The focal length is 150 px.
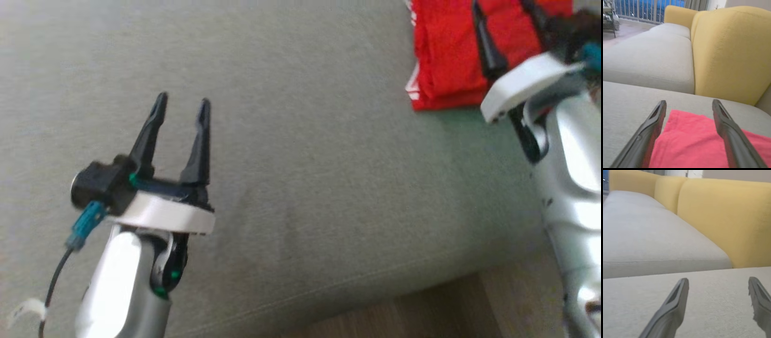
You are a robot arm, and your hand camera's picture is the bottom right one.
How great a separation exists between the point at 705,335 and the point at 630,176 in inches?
94.51

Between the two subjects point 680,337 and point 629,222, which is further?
point 629,222

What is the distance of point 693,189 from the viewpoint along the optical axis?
1152 millimetres

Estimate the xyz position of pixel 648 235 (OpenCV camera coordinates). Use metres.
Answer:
(-0.157, -0.076, 0.669)

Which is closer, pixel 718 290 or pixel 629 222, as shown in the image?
pixel 718 290

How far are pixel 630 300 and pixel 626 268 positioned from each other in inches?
9.33

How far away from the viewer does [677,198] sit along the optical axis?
1.475 metres

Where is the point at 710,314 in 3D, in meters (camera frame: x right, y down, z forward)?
(0.043, 0.110, 0.272)

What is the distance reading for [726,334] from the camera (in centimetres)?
23.2

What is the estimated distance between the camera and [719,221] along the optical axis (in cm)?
81.6

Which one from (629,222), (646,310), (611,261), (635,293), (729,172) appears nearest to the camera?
(646,310)

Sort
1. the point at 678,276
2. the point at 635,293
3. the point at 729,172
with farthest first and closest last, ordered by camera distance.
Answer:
the point at 729,172, the point at 678,276, the point at 635,293

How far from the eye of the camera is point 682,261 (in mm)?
570

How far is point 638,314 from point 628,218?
2.387 feet

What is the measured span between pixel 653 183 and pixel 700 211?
1.514m

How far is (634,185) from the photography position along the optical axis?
87.76 inches

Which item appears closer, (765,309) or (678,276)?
(765,309)

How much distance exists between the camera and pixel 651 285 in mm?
346

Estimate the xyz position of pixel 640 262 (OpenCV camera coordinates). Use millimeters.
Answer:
(-149, 28, 527)

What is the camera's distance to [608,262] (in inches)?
19.94

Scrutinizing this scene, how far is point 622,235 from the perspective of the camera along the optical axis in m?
0.640

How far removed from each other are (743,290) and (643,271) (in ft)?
1.068

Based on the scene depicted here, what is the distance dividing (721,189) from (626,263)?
0.632 metres
